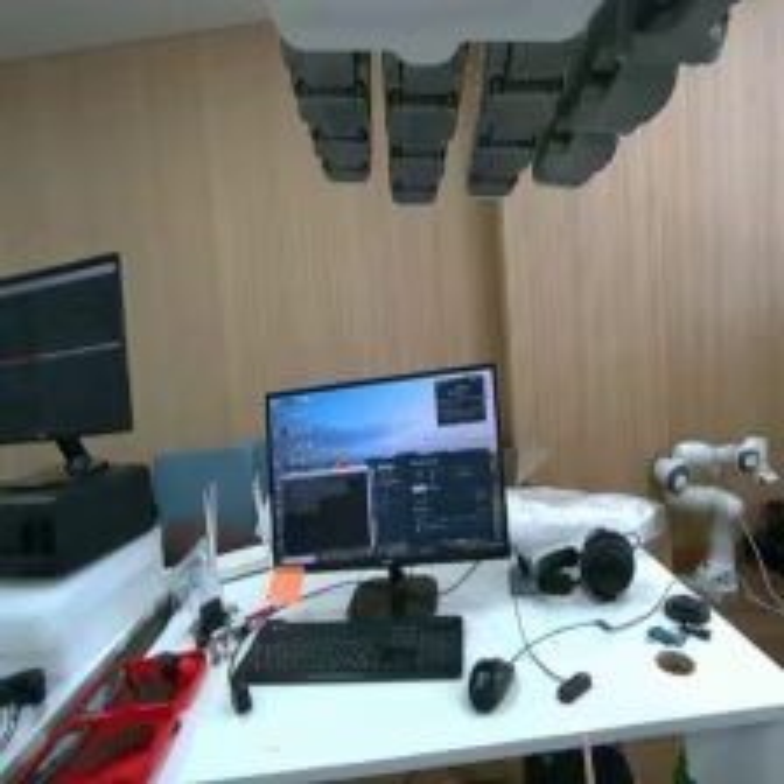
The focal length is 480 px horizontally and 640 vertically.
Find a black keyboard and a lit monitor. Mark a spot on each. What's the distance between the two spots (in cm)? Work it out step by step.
Black keyboard: pixel (358, 649), depth ≈ 93.5 cm
Lit monitor: pixel (386, 474), depth ≈ 108.6 cm
Gap in the image plane ≈ 24.4 cm
Depth gap = 108.6 - 93.5 = 15.1 cm
Distance = sqrt(gap in the image plane^2 + depth gap^2) = sqrt(24.4^2 + 15.1^2) = 28.7 cm
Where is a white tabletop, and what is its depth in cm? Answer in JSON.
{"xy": [596, 698], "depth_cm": 76.4}
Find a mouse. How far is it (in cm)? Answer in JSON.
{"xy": [491, 684], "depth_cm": 78.1}
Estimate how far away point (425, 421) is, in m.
1.078
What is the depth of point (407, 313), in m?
2.816
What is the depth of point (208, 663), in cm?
98.1
